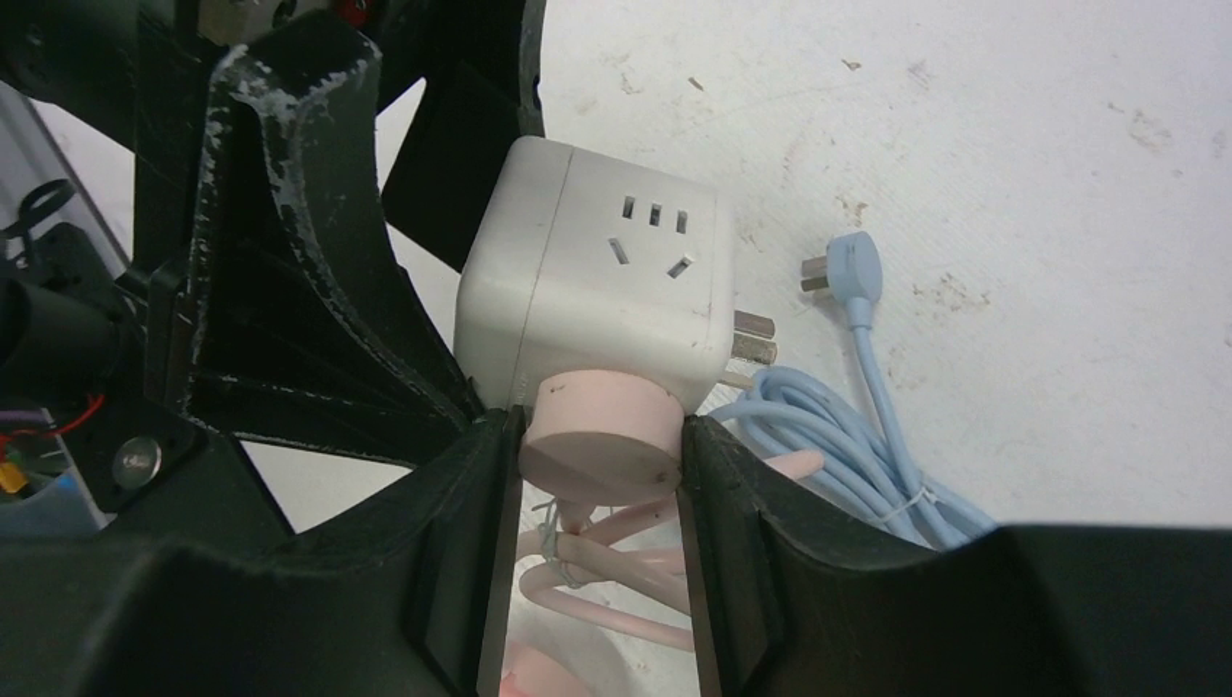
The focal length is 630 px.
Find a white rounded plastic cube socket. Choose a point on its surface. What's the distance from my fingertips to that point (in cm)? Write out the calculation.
Where the fingertips would meet: at (598, 425), depth ~ 14.9 cm
White rounded plastic cube socket: at (596, 275), depth ~ 13.0 cm
Ahead = object depth - fingertip depth = 13.0 - 14.9 = -1.9 cm
Right of the fingertips ~ 0.0 cm
Down from the fingertips ~ -3.3 cm
Total distance = sqrt(ahead**2 + right**2 + down**2) = sqrt((-1.9)**2 + 0.0**2 + (-3.3)**2) = 3.8 cm
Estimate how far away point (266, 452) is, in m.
0.363
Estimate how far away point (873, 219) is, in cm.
34.6
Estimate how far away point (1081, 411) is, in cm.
30.4
